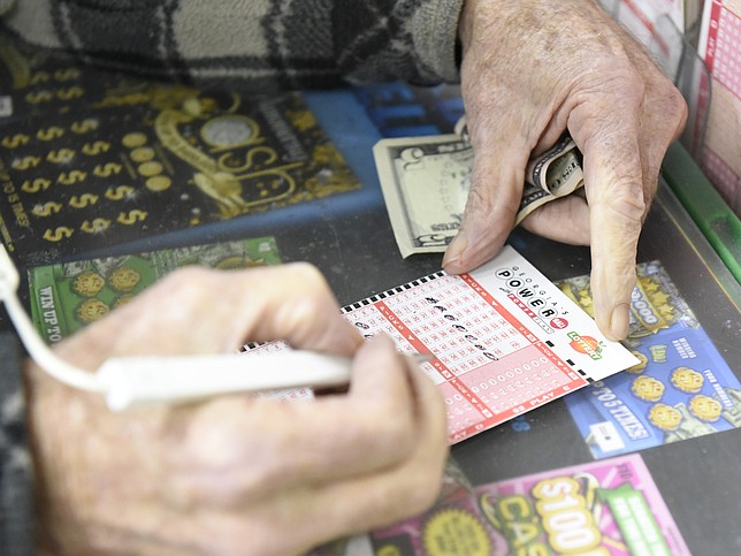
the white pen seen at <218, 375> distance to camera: 411 millimeters.
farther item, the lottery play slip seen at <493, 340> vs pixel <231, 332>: The lottery play slip seen at <493, 340>.
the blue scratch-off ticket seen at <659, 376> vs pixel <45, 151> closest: The blue scratch-off ticket seen at <659, 376>.
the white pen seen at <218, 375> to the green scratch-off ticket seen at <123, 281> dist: 145 millimeters.
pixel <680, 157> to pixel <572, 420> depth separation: 115 millimeters.
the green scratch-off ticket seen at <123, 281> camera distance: 541 millimeters.
